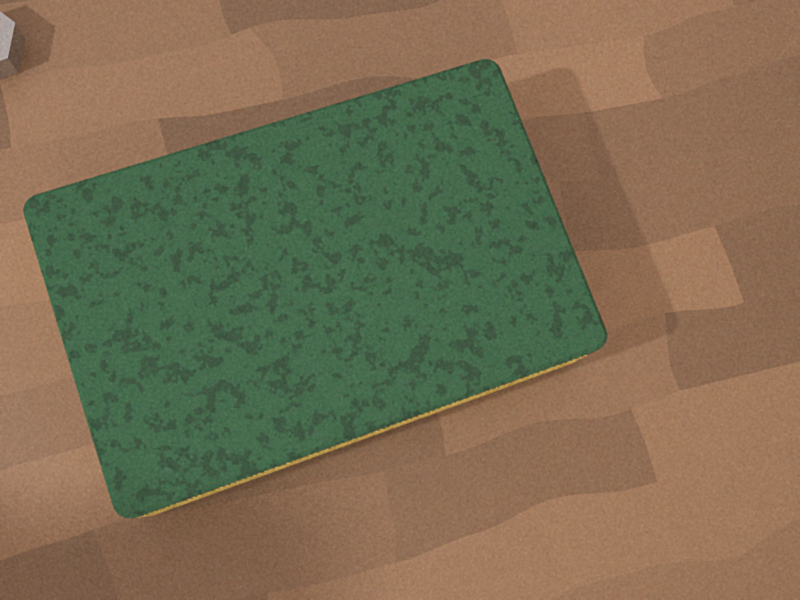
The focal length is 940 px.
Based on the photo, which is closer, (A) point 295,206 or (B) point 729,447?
(A) point 295,206

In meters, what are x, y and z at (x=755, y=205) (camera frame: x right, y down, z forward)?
(0.092, -0.024, 0.243)

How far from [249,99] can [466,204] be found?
66mm

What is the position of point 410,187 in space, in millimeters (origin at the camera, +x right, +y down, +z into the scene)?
(2, -25, 208)

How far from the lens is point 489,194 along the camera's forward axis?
0.688 feet

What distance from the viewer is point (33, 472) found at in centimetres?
21.3

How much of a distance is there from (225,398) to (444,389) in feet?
0.150

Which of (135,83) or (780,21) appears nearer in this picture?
(135,83)

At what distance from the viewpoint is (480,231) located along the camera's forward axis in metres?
0.208

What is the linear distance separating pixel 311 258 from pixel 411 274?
0.022 meters

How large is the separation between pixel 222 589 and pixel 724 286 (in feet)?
0.466

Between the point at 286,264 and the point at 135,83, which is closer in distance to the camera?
the point at 286,264

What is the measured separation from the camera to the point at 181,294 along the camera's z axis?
19.9 cm

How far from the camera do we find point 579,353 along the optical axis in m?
0.205

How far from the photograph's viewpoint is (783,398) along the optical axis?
233mm

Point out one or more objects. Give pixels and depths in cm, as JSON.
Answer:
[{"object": "sponge", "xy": [308, 285], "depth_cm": 20.2}]

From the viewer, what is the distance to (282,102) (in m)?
0.237

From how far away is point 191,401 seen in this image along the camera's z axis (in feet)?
0.639
